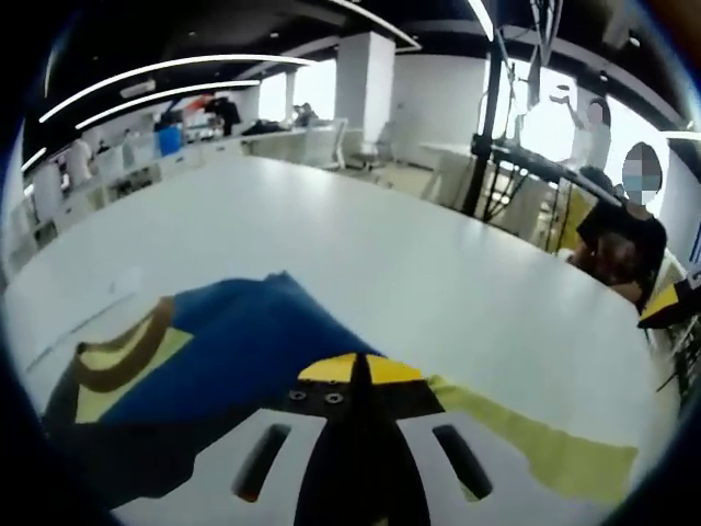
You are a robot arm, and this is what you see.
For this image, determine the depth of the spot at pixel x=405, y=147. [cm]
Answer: 422.4cm.
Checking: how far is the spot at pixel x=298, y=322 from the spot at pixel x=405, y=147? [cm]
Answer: 476.1cm.
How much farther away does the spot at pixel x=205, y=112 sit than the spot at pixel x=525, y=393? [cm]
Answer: 308.1cm.
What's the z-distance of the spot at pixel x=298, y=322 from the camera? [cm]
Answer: 14.9cm.
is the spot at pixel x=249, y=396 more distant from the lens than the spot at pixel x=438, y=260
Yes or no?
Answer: No.
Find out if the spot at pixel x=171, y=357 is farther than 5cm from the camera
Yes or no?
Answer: Yes.
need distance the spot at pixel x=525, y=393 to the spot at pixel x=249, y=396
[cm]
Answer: 17.6cm.
